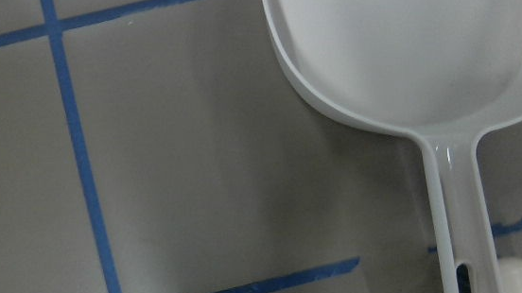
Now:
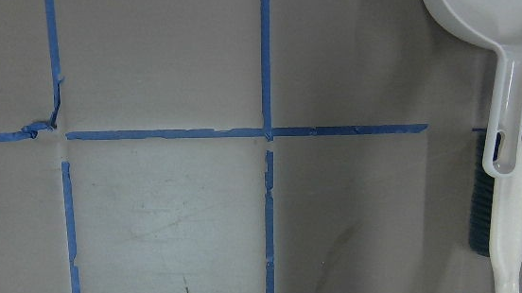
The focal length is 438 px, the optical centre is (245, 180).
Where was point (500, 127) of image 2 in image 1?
[459, 254]
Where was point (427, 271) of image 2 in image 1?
out of view
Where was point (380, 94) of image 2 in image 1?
[275, 229]
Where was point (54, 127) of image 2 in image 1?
out of view
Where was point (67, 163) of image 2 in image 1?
out of view
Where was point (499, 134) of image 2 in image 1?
[462, 267]
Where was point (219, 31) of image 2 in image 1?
[25, 194]
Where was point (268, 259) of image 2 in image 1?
out of view
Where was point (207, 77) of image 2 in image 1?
[18, 262]
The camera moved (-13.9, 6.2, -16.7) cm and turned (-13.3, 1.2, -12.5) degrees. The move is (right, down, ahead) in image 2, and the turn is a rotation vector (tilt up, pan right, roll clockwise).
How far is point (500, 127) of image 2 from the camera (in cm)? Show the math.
Match in image 1: (459, 254)
Lens distortion: small
Without the rotation = (459, 254) rotated by (13.3, -1.2, 12.5) degrees = (434, 194)
Disparity in y = 194 - 127 = 67 px
Pixels from centre = 194 - 180 = 14 px
Depth = (focal length * move down - pixels from centre * move ahead) / disparity = (438 * 6.2 - 14 * (-16.7)) / 67 = (2715.6 - (-233.8)) / 67 = 2949.4 / 67 = 44.0 cm
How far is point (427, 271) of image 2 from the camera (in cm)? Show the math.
Match in image 1: out of view, so can't triangulate
Depth by eye ≈ 54.0 cm
